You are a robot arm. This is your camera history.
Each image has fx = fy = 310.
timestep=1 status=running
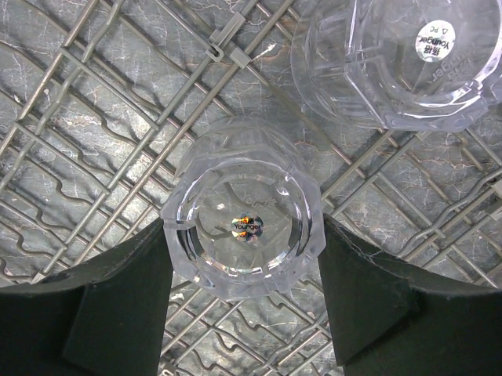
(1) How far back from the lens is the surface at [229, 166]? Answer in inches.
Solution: 4.4 inches or so.
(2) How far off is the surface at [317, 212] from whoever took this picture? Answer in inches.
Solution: It's 4.7 inches away.
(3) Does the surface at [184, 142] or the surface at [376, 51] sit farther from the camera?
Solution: Probably the surface at [184, 142].
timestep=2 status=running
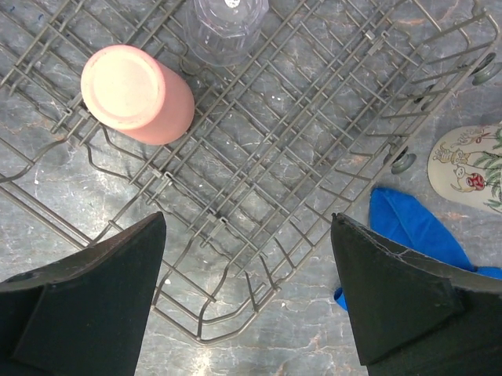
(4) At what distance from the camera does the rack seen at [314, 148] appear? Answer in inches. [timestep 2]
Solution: Depth: 15.1 inches.
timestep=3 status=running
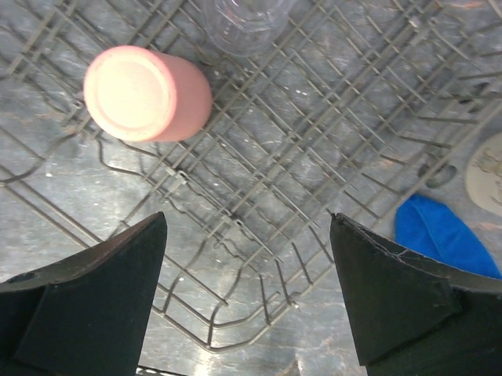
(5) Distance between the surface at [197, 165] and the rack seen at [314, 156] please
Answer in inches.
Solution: I'd say 5.2 inches.
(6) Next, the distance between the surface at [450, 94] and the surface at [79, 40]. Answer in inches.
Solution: About 15.8 inches apart.
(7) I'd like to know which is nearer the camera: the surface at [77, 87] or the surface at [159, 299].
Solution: The closer one is the surface at [77, 87].
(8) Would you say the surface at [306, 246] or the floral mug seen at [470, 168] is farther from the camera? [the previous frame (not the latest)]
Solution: The more distant is the surface at [306, 246].
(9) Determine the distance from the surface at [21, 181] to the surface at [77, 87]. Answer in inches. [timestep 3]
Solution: ~5.0 inches
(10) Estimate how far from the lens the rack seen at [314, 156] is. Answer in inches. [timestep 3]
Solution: 13.8 inches or so.
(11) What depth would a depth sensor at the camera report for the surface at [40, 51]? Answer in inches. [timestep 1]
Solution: Somewhere near 7.4 inches.
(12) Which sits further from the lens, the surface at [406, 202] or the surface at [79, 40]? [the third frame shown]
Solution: The surface at [406, 202] is deeper.
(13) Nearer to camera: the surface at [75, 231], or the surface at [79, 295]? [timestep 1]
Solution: The surface at [79, 295].
